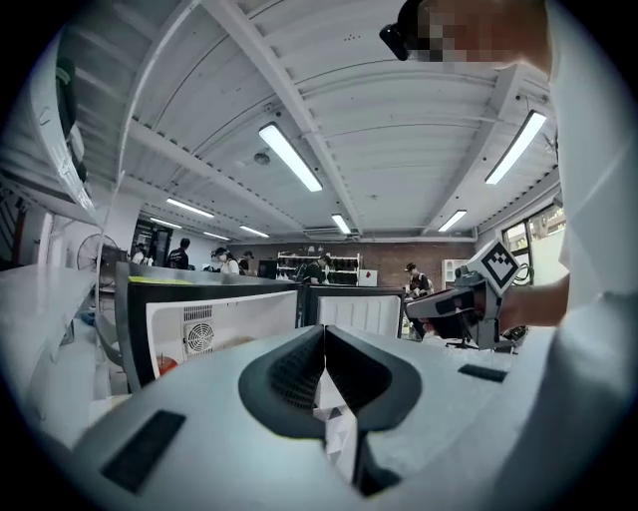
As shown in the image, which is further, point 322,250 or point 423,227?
point 322,250

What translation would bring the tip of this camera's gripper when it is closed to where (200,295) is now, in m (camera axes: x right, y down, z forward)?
(-0.179, 0.008, 0.065)

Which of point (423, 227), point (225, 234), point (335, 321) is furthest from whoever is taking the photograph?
point (225, 234)

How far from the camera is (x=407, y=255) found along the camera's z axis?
4283mm

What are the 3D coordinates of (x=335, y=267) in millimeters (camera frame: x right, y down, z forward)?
(436, 486, 4696)

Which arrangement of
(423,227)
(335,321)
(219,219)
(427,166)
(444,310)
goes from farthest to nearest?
(219,219) → (423,227) → (427,166) → (335,321) → (444,310)

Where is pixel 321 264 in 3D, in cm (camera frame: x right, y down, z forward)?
(-0.2, 25.6, 307.8)

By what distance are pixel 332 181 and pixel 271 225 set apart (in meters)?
3.234

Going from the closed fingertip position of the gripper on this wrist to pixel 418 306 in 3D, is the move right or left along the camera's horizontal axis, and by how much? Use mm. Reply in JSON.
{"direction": "right", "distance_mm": 145}

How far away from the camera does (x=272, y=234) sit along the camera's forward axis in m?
4.981

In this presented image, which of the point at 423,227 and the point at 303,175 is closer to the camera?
the point at 303,175

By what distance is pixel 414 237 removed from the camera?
13.828ft

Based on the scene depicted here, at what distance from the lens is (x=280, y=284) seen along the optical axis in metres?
0.374

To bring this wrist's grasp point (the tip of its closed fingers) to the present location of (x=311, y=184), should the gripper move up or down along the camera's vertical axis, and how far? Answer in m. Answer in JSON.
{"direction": "up", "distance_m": 1.026}

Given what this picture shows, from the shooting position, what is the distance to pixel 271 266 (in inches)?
193.55

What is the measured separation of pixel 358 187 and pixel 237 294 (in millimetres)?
2801

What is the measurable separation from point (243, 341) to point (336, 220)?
3123 millimetres

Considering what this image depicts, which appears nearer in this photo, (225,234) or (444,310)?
(444,310)

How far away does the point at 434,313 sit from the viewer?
18.9 cm

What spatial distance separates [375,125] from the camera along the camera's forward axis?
1.315 m

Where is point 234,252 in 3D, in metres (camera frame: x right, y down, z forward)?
(-3.293, -0.021, 5.247)

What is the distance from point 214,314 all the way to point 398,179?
2784 millimetres

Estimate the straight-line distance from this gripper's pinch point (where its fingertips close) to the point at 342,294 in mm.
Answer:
385

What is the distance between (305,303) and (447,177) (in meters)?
2.826

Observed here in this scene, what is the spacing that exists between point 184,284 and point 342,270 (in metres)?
4.569

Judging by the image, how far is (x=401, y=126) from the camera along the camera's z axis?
49.26 inches

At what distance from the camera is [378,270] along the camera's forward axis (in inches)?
173.22
